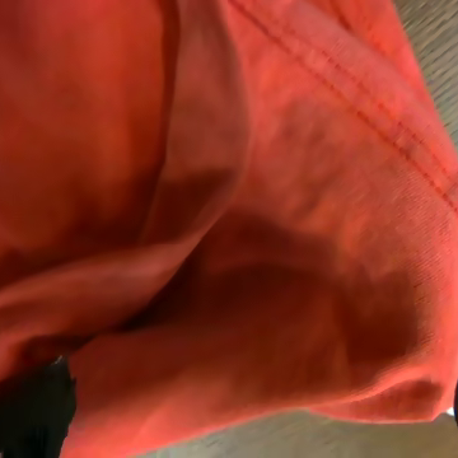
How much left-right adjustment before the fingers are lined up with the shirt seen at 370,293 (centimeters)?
Estimate: 3.6 centimeters right.
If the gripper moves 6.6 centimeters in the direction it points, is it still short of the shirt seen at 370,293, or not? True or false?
False
